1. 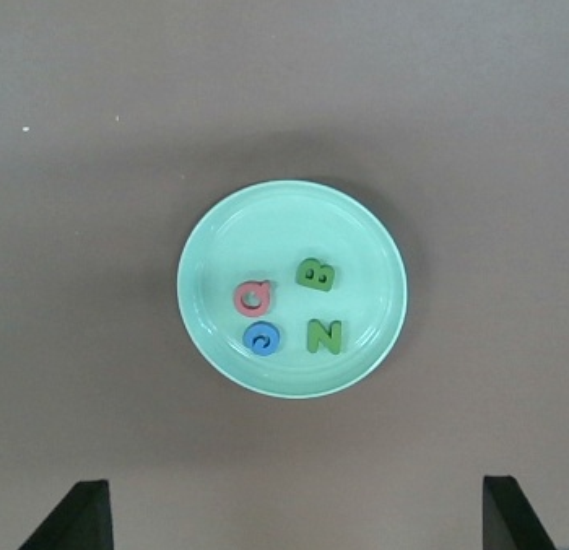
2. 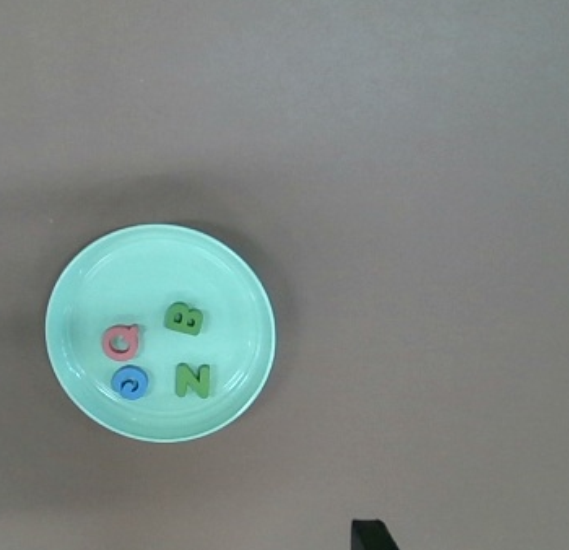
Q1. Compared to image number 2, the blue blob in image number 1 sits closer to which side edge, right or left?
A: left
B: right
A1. B

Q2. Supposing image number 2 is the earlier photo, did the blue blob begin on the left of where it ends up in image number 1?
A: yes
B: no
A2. A

